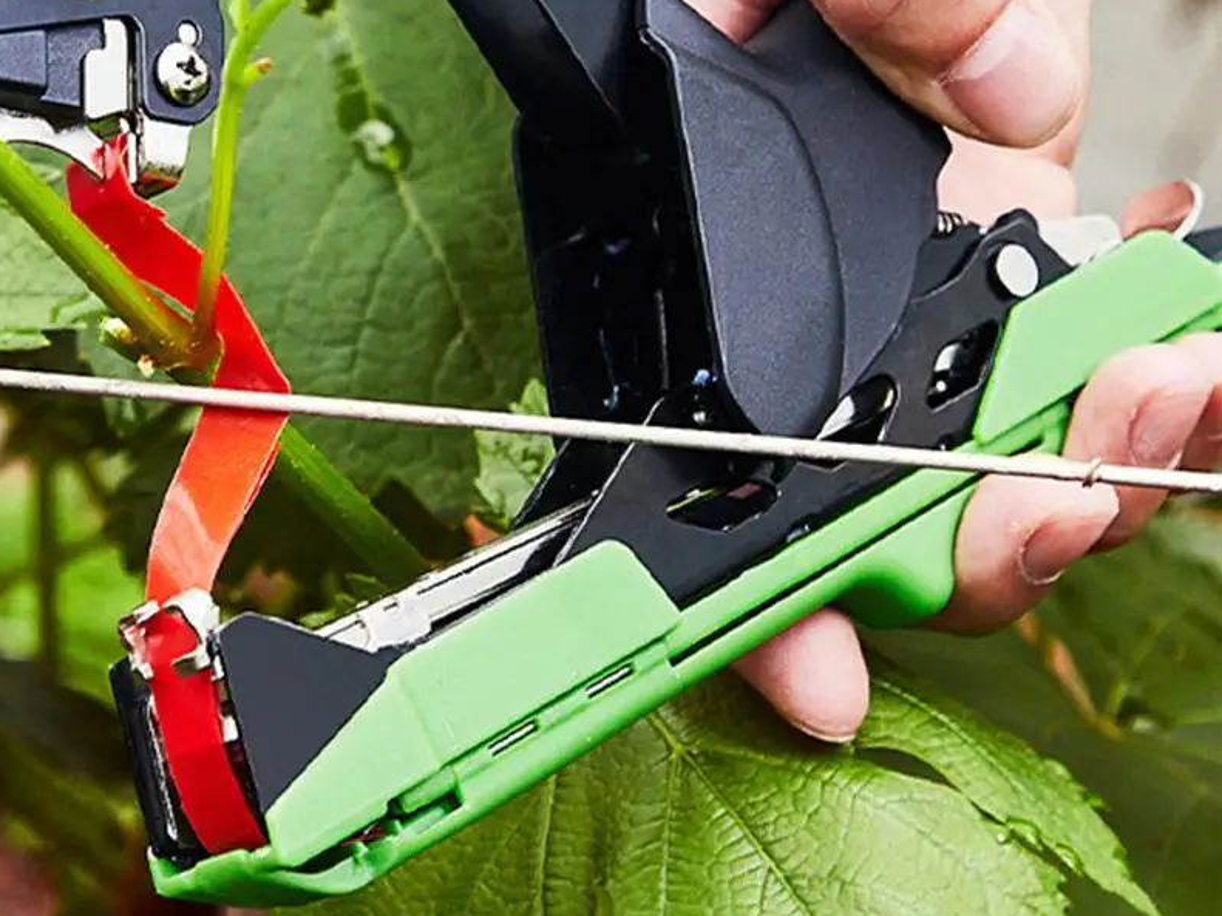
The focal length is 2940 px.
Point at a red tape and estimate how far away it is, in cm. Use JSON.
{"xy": [190, 499], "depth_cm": 35.9}
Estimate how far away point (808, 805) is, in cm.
41.3
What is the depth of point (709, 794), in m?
0.419
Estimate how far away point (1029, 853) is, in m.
0.418
